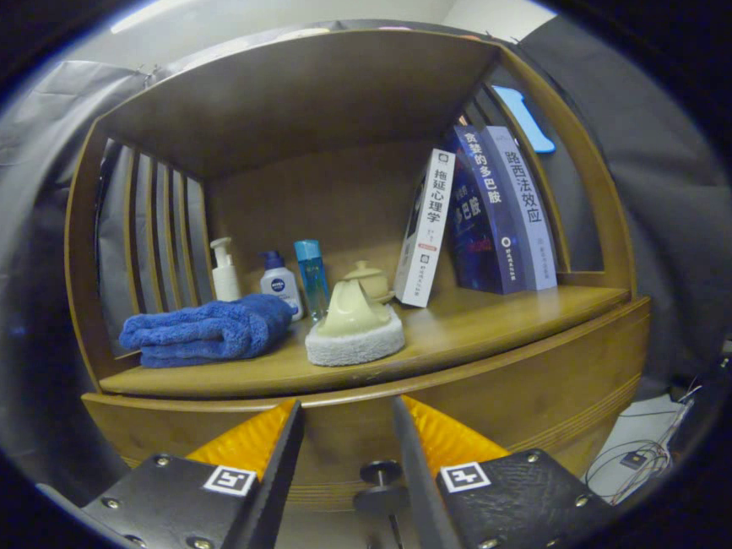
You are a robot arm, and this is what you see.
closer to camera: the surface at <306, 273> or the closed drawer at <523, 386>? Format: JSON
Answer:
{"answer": "closed drawer at <523, 386>"}
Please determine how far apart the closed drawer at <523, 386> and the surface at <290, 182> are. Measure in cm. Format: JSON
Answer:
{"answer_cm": 54.0}
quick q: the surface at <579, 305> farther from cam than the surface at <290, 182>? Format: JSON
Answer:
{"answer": false}
